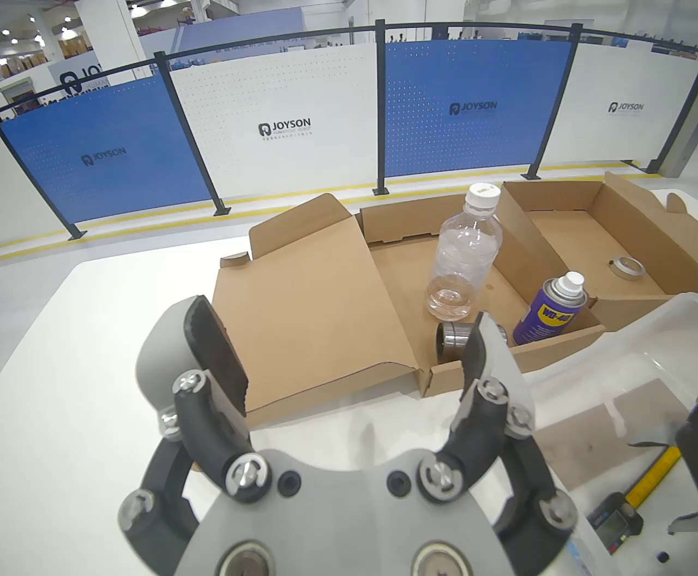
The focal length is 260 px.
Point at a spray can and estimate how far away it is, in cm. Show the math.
Pixel: (560, 297)
Edges: (535, 297), (565, 324)
Span in pixels = sqrt((565 - 535)^2 + (324 - 297)^2) = 40 px
Real span: about 4.2 cm
Distance = focal length * real span / span in pixels = 260 * 4.2 / 40 = 27.3 cm
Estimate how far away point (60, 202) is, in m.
2.118
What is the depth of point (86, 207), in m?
2.183
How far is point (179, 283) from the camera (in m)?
0.474
